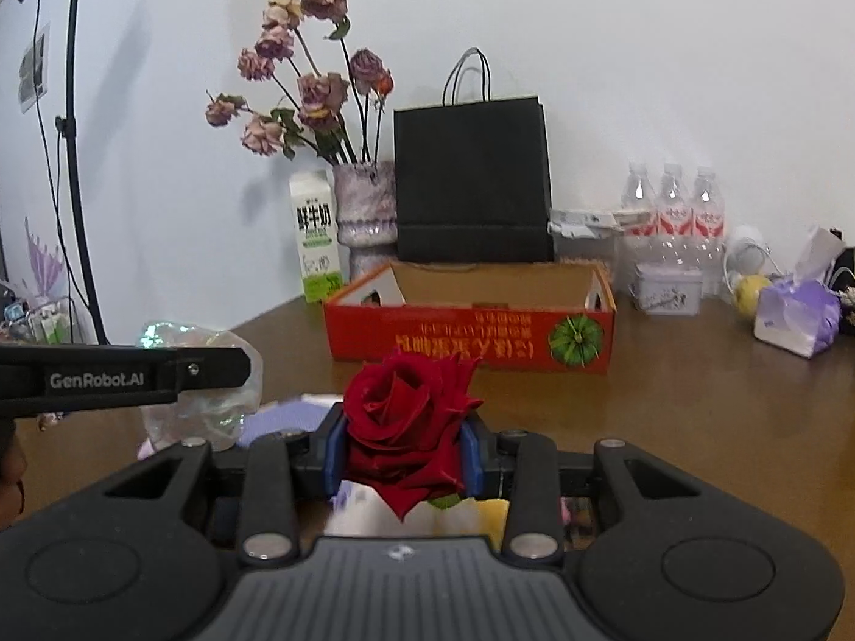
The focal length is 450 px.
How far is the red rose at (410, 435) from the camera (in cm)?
11.8
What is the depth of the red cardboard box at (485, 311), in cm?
49.7
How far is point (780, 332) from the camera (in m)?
0.429
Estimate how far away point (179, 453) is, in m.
0.082
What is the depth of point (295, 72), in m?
0.874
